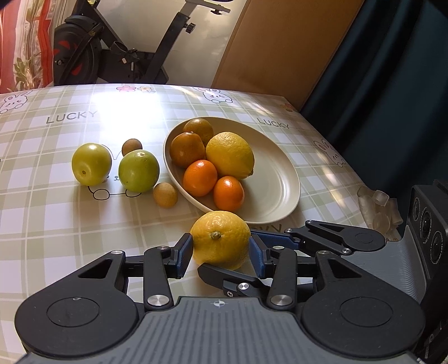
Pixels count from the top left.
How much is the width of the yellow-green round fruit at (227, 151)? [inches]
The yellow-green round fruit at (227, 151): about 2.4 in.
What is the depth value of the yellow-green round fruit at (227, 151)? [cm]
Somewhere near 23.0 cm.
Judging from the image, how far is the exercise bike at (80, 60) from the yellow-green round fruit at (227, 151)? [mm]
Estimated: 1087 mm.
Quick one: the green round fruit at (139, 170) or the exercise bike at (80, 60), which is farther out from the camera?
The exercise bike sits farther back.
